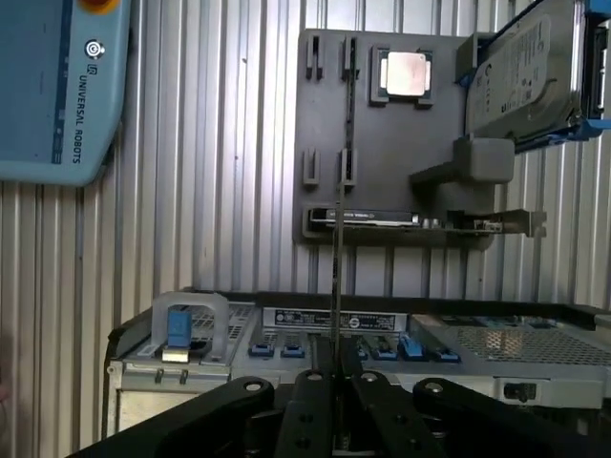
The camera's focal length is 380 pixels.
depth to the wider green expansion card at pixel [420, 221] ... 32 cm
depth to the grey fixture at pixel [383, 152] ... 38 cm
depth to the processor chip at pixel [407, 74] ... 37 cm
